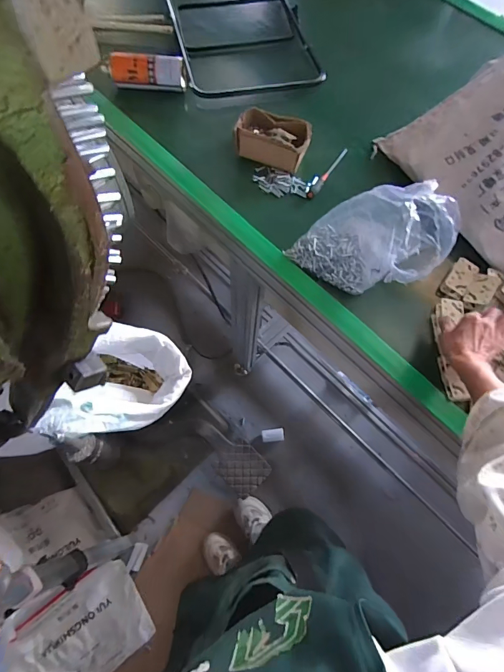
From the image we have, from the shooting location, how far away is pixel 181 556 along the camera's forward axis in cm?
124.0

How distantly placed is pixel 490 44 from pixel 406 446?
1.363m

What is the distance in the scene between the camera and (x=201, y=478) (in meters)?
1.318

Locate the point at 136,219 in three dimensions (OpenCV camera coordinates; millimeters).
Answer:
(-417, -417, 1366)

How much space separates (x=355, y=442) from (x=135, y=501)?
2.563 ft

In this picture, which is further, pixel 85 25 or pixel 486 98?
pixel 486 98

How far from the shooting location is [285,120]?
79.4 cm

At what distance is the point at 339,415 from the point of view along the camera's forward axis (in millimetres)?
1389

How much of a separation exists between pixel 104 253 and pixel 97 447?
31.8 cm

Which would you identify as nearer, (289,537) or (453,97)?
(289,537)

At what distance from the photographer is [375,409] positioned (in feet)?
4.290

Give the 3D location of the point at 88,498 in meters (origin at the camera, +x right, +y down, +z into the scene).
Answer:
(-0.526, 0.525, 1.211)

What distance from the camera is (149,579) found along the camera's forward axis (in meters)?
1.203

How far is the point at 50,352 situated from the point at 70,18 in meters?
0.184

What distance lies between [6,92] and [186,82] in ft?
3.134

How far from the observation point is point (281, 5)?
1.054 metres

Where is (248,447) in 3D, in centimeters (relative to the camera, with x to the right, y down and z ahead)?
(-1.0, 36.4, 120.9)

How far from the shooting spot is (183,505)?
1.296 m

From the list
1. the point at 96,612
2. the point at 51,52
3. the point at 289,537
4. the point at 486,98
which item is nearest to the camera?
the point at 51,52

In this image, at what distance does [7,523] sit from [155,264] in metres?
1.005

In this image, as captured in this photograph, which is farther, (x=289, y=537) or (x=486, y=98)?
(x=486, y=98)

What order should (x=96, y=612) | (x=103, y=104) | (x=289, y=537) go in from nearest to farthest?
(x=289, y=537) → (x=103, y=104) → (x=96, y=612)

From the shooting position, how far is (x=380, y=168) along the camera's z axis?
0.834 metres
